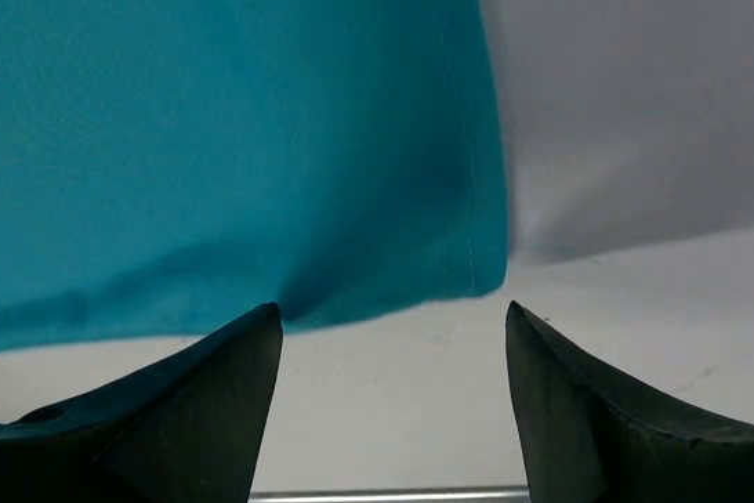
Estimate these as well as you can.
For the fingertips to be even with the teal t-shirt at (220, 116), the arm must advance 32 millimetres.
Laterally, the teal t-shirt at (220, 116) lies away from the gripper tips by 43 millimetres to the left.
